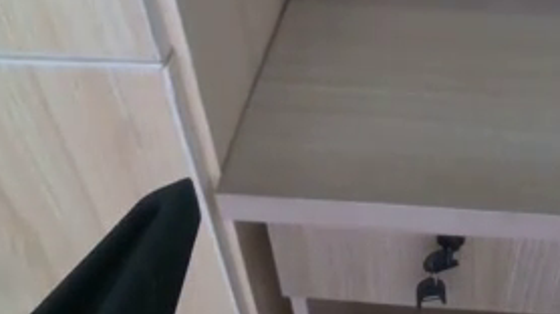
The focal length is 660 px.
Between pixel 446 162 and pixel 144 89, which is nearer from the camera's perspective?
pixel 144 89

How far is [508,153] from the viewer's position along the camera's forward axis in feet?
1.562

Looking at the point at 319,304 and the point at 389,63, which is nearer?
the point at 389,63

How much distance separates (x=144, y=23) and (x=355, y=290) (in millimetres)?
276

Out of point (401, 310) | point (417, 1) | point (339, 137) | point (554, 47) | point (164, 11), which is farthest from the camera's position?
point (401, 310)

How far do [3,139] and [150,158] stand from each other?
10.0cm

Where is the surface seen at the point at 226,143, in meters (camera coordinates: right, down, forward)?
(-0.037, -0.008, 0.503)

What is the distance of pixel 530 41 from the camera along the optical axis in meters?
0.572

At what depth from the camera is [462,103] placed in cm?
52.2

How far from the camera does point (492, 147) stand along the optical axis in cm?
48.3

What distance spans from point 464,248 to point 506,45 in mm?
201

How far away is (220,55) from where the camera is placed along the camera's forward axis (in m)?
0.481

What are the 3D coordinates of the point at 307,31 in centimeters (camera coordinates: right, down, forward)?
(2.7, -11.2, 61.4)

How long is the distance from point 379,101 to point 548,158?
0.466 feet

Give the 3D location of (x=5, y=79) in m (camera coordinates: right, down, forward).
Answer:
(-0.165, -0.045, 0.444)

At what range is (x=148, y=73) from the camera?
1.367 feet

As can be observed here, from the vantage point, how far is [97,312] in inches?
3.83

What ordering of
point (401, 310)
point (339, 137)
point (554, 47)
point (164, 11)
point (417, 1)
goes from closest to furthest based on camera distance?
point (164, 11) < point (339, 137) < point (554, 47) < point (417, 1) < point (401, 310)

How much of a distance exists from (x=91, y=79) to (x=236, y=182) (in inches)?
4.65

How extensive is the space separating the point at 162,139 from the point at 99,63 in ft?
0.202

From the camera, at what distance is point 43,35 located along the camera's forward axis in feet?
1.361

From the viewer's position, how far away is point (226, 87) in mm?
498

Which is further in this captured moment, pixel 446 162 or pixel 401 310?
pixel 401 310
